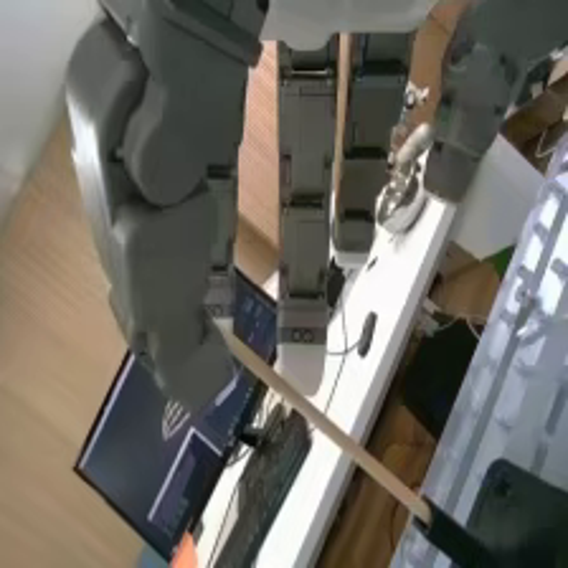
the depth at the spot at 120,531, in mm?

Depth: 2390 mm.

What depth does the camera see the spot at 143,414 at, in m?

It's about 0.855 m away.

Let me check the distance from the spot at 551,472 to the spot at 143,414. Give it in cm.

Estimated: 85.5 cm.

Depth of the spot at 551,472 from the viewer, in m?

Somewhere near 0.178 m.

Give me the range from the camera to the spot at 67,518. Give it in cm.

About 236.3 cm.

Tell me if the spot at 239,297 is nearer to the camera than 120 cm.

yes

